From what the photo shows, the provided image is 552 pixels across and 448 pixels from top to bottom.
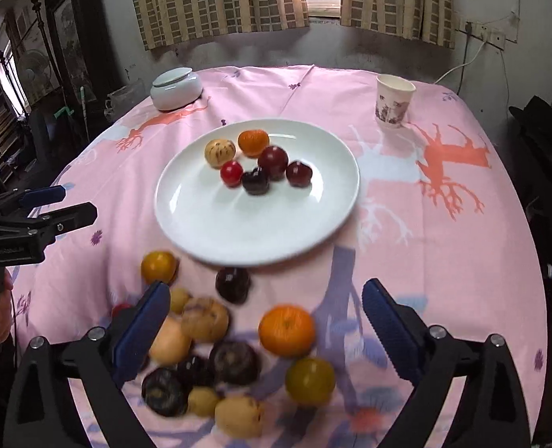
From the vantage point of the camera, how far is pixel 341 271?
0.234 meters

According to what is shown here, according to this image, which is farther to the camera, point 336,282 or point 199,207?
point 199,207

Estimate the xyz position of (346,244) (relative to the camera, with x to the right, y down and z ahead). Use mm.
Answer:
(75, 22, 252)

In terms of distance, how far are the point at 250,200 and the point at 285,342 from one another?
0.588 ft

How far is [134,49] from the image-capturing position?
1.069m

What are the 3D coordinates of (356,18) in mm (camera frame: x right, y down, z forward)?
(319, -783, 652)

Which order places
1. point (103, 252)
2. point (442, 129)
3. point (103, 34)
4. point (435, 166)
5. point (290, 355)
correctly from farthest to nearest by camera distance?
point (103, 34) > point (442, 129) > point (435, 166) > point (103, 252) > point (290, 355)

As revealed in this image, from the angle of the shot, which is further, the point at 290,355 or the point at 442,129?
the point at 442,129

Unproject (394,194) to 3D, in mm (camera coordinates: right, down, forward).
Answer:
(149, -35, 279)

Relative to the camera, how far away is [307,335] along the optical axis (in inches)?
6.76

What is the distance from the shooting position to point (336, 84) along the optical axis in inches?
19.66

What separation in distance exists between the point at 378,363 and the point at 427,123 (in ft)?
1.382

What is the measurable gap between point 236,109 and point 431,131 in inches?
15.33

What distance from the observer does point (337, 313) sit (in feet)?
0.681

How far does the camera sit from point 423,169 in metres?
0.297

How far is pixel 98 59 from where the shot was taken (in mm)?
1006

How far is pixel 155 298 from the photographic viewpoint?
0.092 meters

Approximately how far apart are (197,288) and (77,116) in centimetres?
192.4

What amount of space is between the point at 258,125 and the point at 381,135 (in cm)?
20.6

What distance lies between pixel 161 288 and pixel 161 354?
0.122 metres

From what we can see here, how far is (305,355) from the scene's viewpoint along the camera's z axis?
0.613ft

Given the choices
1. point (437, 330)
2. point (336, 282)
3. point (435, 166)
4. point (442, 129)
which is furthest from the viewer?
point (442, 129)

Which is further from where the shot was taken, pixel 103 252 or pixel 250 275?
pixel 103 252
